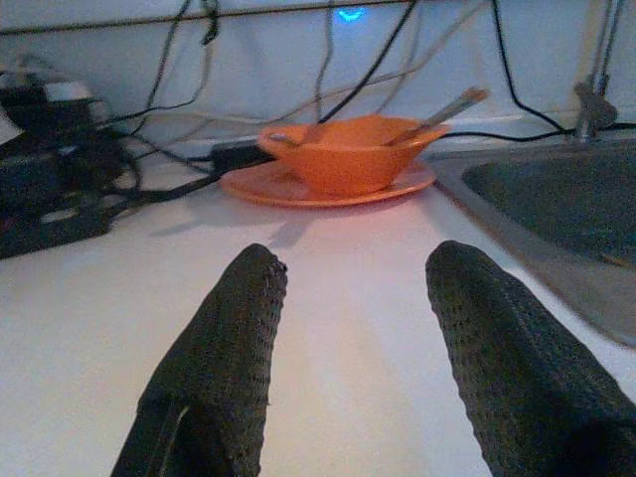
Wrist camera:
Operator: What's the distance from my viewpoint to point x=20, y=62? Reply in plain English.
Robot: About 55 centimetres from the camera.
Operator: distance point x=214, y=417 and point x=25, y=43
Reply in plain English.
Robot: About 70 centimetres, straight-line.
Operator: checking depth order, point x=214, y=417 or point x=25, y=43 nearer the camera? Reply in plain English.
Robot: It's point x=214, y=417.
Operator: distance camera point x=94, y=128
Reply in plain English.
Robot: Roughly 51 centimetres from the viewpoint.
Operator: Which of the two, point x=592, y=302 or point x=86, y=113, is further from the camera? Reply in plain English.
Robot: That would be point x=86, y=113.
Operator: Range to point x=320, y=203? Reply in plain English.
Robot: It's 37 centimetres away.
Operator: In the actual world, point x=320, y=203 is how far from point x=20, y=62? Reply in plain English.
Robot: Around 50 centimetres, point to point.
